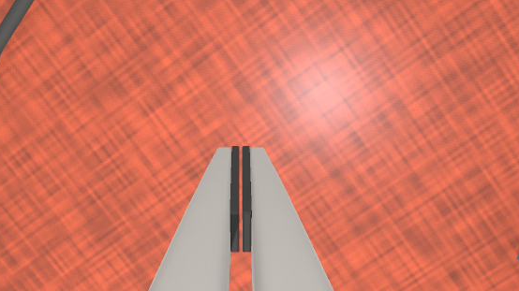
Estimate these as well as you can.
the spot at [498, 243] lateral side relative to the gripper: Right
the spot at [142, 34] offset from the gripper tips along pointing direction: 72 millimeters
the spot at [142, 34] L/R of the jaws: Left
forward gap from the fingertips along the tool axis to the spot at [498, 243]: 25 millimeters
